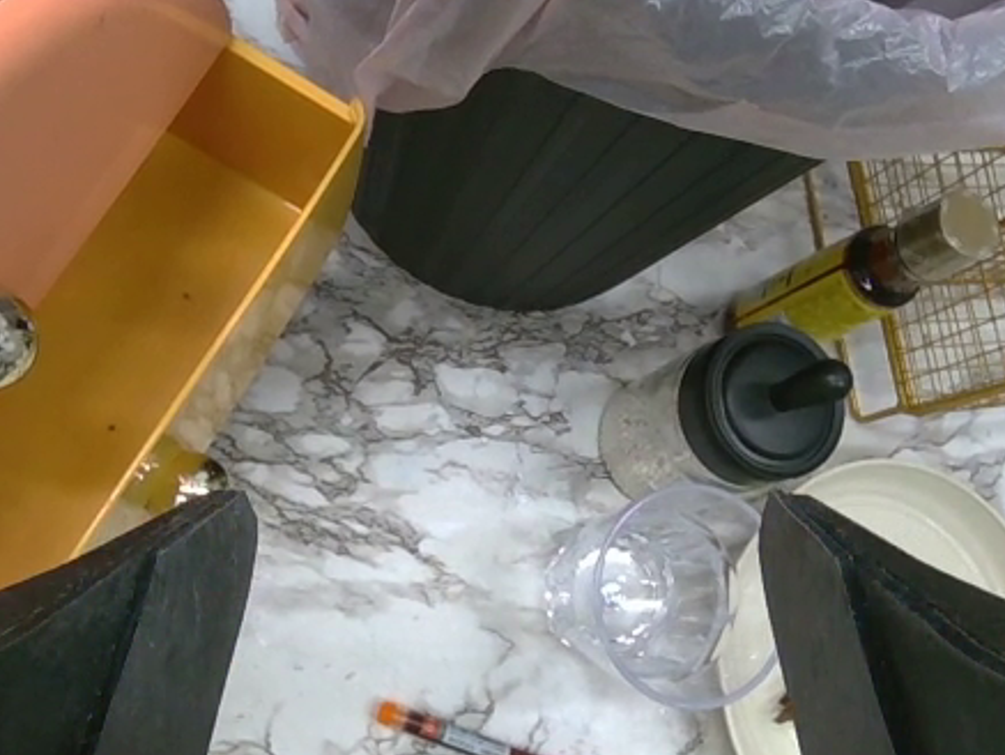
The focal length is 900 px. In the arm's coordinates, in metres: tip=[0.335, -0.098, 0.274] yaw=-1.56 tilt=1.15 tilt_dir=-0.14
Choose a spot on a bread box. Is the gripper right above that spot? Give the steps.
Bread box: at (74, 199)
Where the gripper would land: (336, 584)
Gap right in the image ≈ -0.082 m
Gap up in the image ≈ 0.075 m
Image right, in the arm's axes = (cos(yaw), sin(yaw)) = (cos(-1.56), sin(-1.56)) = (0.011, -1.000)
Image up, in the arm's axes = (-sin(yaw), cos(yaw)) = (1.000, 0.011)
Move = gap right * image right + gap up * image up = -0.082 * (0.011, -1.000) + 0.075 * (1.000, 0.011) = (0.074, 0.083) m
New position = tip + move = (0.335, -0.098) + (0.074, 0.083) = (0.409, -0.015) m
Length of the move = sqrt(0.074^2 + 0.083^2) = 0.111 m
Lined up (within 0.02 m)? 0.111 >= 0.02, so no
